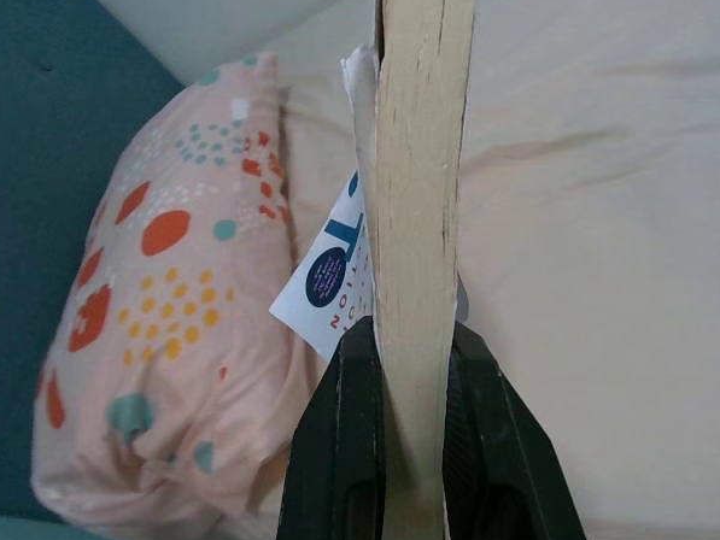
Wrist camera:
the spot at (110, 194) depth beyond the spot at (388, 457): 23 inches
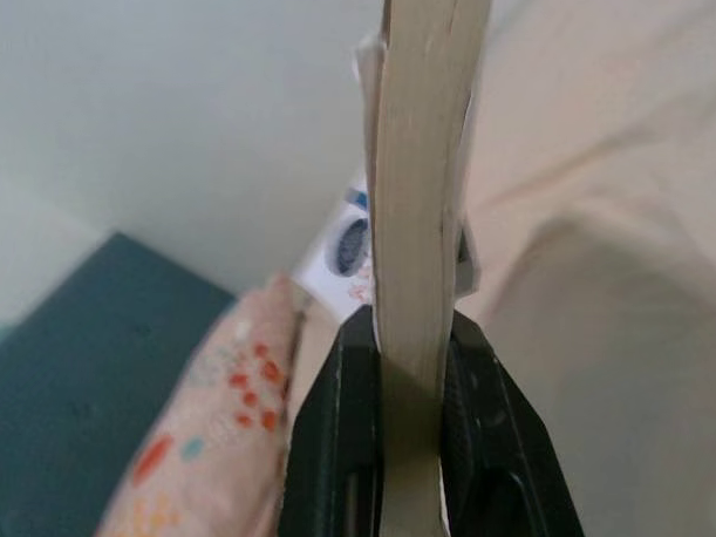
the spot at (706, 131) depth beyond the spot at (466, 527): 7 inches
